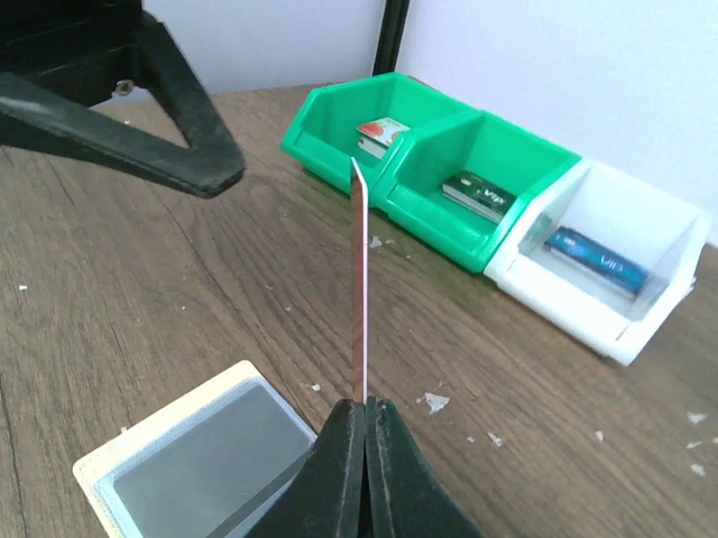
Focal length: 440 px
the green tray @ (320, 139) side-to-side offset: left by 4.6 centimetres
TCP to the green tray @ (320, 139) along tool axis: 41.3 centimetres
